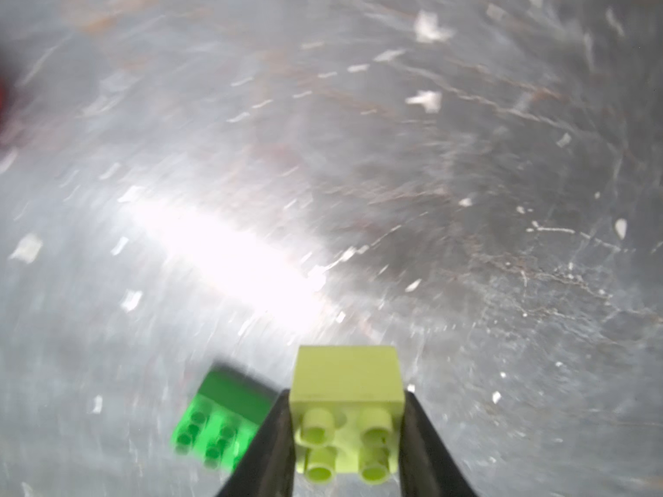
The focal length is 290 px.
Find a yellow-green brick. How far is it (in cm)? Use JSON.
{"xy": [347, 393], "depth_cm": 8.1}
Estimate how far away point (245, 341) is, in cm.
15.7
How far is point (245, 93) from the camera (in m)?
0.12
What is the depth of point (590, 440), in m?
0.18
